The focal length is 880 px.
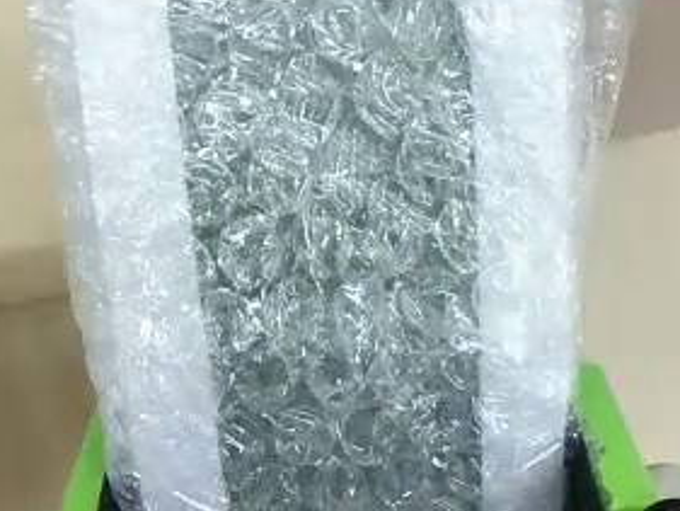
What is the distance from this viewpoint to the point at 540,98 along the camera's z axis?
10.7 cm

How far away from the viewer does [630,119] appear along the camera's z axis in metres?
0.438

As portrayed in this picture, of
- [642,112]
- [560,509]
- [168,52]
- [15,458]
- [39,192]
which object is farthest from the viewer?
[642,112]

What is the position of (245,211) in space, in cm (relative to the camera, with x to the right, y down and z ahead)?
(-1.2, -0.5, 10.8)

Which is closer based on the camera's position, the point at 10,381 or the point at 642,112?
the point at 10,381

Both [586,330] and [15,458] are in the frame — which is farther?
[15,458]

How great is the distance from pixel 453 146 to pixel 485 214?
0.033ft

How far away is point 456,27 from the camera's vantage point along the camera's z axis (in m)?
0.103

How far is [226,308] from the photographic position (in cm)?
11.2

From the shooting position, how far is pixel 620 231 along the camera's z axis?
0.311 metres

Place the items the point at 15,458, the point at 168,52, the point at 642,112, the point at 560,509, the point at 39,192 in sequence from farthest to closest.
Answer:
the point at 642,112 → the point at 15,458 → the point at 39,192 → the point at 560,509 → the point at 168,52

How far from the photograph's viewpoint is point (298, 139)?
0.346 feet

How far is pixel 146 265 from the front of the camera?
10.9 centimetres

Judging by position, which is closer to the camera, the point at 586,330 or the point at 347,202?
the point at 347,202

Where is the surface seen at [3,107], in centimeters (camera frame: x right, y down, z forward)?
(-12.2, -5.2, 29.9)

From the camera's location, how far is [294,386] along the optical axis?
0.381ft

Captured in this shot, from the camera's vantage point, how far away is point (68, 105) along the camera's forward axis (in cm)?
10.2

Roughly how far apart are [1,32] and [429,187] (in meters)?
0.250

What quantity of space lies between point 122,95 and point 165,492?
0.056 meters

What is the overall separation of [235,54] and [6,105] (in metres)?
0.228

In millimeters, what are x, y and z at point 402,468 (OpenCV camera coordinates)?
(9, 30, 123)

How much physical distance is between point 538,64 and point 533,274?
2.8 centimetres

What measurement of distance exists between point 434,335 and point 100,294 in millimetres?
44
